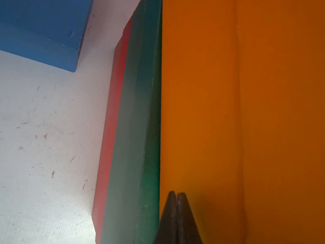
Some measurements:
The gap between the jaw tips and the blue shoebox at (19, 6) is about 26 cm.
